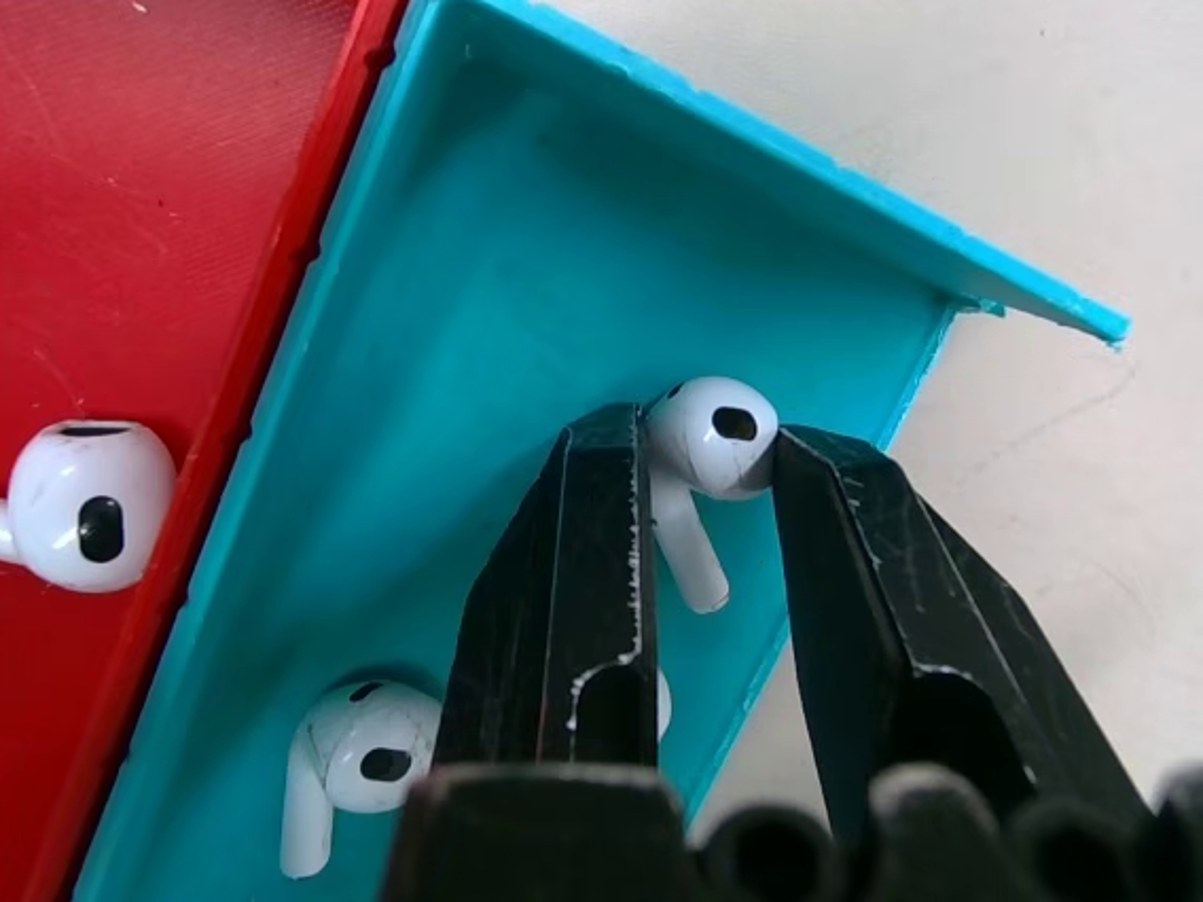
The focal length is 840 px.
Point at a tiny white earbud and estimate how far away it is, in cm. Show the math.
Position in the image: (90, 490)
Edges: (48, 579), (106, 422)
Size in pixels = √((106 - 48)² + (579 - 422)²) = 167 px
True size ≈ 1.7 cm
Depth = focal length · true size / size in pixels = 840 · 1.7 / 167 = 8.6 cm
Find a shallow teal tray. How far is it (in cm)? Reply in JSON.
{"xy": [564, 233], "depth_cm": 9.8}
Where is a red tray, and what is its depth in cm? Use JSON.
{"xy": [191, 39], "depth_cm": 8.5}
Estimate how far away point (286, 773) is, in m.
0.104
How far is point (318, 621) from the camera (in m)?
0.103
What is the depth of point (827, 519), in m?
0.078
